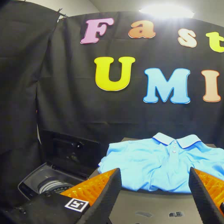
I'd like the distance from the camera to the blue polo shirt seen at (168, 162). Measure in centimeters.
About 32.4 centimeters
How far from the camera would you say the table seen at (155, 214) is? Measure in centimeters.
About 26.5 centimeters
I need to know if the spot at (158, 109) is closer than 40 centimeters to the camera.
No
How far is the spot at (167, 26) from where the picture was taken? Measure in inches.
About 37.9 inches
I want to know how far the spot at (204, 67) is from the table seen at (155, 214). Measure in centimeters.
About 119.5 centimeters
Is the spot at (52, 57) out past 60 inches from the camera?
No
